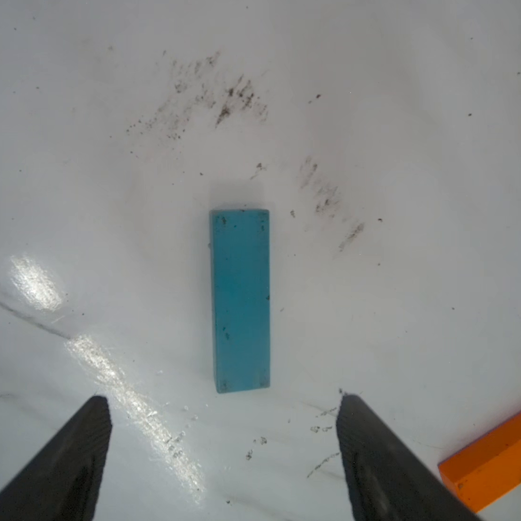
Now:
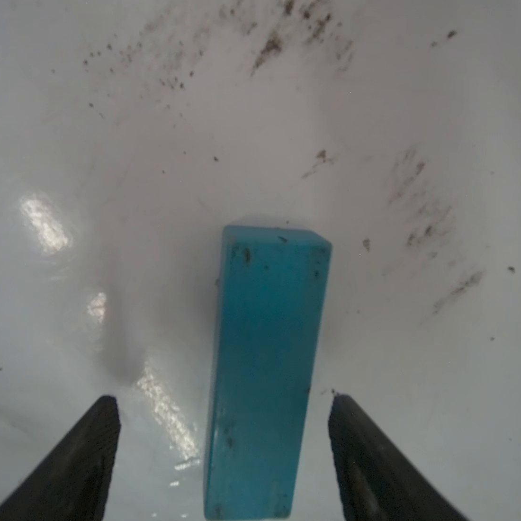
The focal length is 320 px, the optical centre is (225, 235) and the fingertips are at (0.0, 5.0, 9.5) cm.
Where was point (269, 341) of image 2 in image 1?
[241, 269]
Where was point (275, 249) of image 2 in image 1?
[239, 215]
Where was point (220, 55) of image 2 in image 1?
[198, 119]
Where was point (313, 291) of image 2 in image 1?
[262, 238]
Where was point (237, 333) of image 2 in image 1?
[222, 266]
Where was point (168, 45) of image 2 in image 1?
[170, 117]
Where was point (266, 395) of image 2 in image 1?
[243, 303]
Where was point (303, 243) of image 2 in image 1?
[253, 211]
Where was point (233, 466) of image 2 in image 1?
[230, 352]
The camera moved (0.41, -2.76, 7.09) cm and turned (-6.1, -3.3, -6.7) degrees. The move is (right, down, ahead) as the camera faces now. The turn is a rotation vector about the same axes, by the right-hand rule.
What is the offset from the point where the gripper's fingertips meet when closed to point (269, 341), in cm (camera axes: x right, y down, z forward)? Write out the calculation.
Match in image 1: (241, 269)
Lens distortion: small
With the camera's turn undone = (241, 269) rotated by (6.1, 3.3, 6.7) degrees = (257, 238)
Parallax in y = 238 - 341 = -103 px
Pixels from centre = 238 - 235 = 3 px
Depth = (focal length * move down - pixels from centre * move ahead) / parallax = (320 * (-2.76) - 3 * 7.09) / (-103) = (-883.2 - 21.27) / (-103) = -904.47 / (-103) = 8.8 cm
Right of the camera ≈ 1.2 cm
Down from the camera ≈ 2.7 cm
Offset = (right, down, depth) - fingertips = (1.2, 2.7, 8.8) - (0.0, 5.0, 9.5) = (1.2, -2.3, -0.7) cm
Would closing now pinch that exact spot? no
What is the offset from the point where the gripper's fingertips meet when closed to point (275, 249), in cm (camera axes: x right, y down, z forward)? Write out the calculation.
Match in image 1: (239, 215)
Lens distortion: small
With the camera's turn undone = (239, 215) rotated by (6.1, 3.3, 6.7) degrees = (262, 183)
Parallax in y = 183 - 249 = -66 px
Pixels from centre = 183 - 235 = -52 px
Depth = (focal length * move down - pixels from centre * move ahead) / parallax = (320 * (-2.76) - (-52) * 7.09) / (-66) = (-883.2 - (-368.68)) / (-66) = -514.52 / (-66) = 7.8 cm
Right of the camera = (x - centre x) * depth / focal length = (275 - 225) * 7.8 / 320 = 1.2 cm
Down from the camera = (y - centre y) * depth / focal length = (249 - 235) * 7.8 / 320 = 0.3 cm
Offset = (right, down, depth) - fingertips = (1.2, 0.3, 7.8) - (0.0, 5.0, 9.5) = (1.2, -4.7, -1.7) cm
Would closing now pinch that exact spot? no
